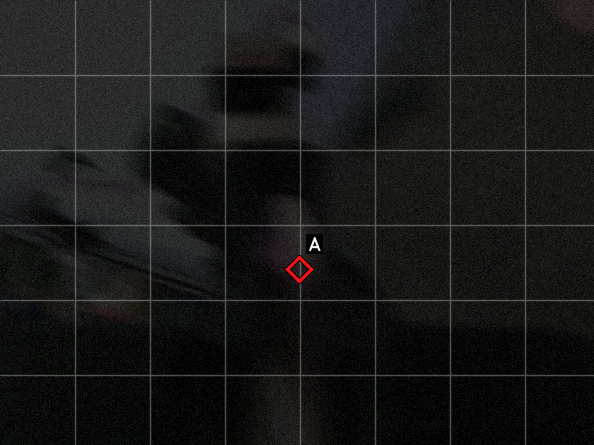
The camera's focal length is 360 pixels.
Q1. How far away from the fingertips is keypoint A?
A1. About 35 millimetres

